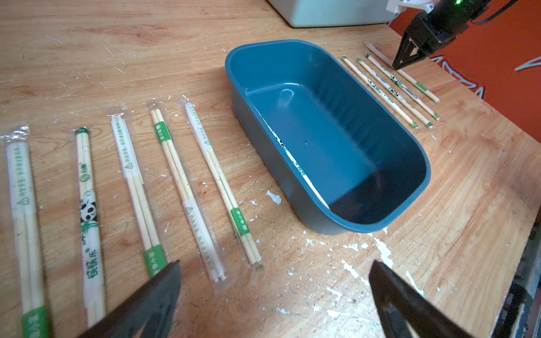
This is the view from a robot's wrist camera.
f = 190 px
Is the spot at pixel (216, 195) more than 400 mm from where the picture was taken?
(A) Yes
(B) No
(B)
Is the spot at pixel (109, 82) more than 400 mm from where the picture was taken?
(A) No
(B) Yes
(A)
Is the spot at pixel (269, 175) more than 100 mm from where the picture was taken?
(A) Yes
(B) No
(A)
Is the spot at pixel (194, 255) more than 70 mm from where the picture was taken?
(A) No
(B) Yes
(B)
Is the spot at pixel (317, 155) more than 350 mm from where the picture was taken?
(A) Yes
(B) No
(B)
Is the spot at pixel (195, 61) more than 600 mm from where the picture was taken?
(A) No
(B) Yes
(A)
